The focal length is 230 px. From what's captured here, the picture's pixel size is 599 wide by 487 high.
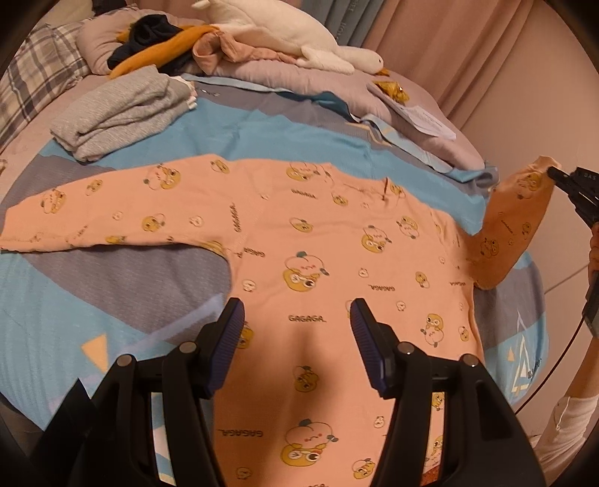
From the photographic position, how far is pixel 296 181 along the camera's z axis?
29.8cm

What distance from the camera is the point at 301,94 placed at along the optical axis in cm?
46.4

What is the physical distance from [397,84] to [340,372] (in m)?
0.898

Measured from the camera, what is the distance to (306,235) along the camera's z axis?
0.252 metres

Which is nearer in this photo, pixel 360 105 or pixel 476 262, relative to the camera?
pixel 476 262

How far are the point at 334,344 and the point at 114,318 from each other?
0.194 m

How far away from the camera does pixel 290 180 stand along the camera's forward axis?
29.5 cm

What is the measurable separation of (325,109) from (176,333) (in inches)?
20.43

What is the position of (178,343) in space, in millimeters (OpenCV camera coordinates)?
(-96, 78, 150)

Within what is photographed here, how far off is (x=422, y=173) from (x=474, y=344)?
1.239 feet

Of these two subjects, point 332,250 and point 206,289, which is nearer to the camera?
point 206,289

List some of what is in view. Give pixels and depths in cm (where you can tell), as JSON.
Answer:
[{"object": "bed", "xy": [124, 277], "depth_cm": 16.0}, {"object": "folded grey garment", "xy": [120, 112]}]

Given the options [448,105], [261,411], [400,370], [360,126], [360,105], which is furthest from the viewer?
[448,105]

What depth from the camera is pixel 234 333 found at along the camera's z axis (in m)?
0.095

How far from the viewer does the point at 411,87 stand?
87.3cm

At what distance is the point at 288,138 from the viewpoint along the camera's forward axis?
0.352 m

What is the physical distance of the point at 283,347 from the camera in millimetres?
176

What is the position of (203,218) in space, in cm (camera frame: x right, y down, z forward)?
(-9.8, -2.6, 21.6)
